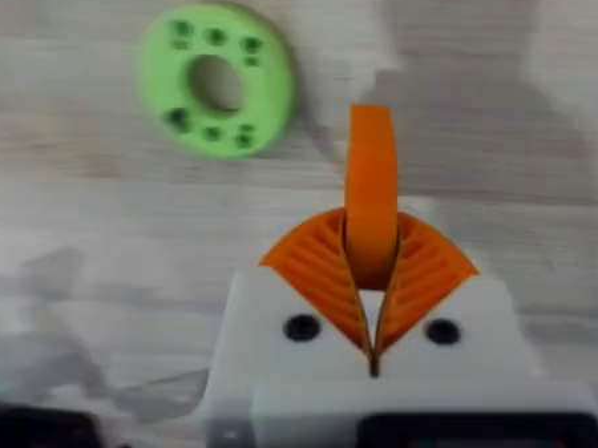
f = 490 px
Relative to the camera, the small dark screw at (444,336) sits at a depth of 13 cm.
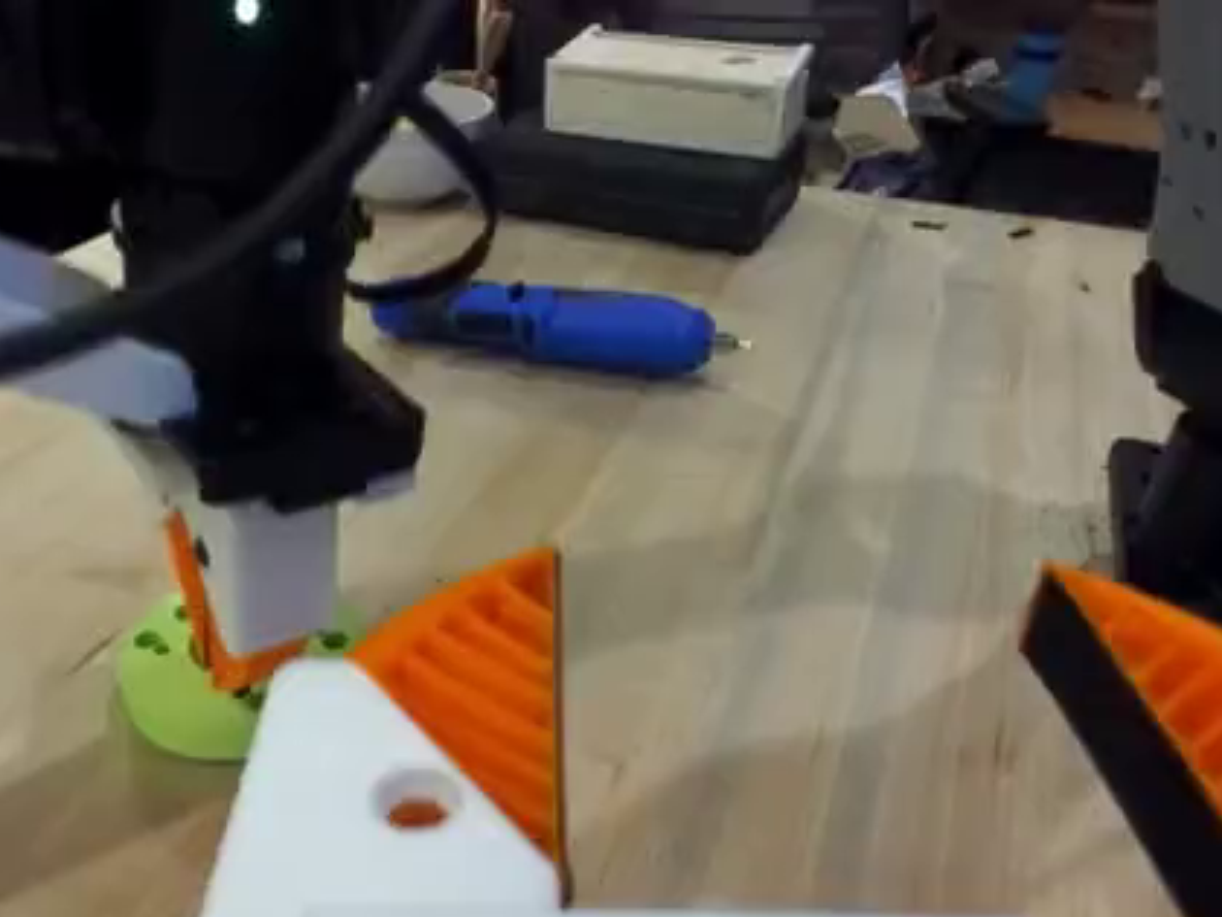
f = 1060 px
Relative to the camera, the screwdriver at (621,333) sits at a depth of 60 cm.
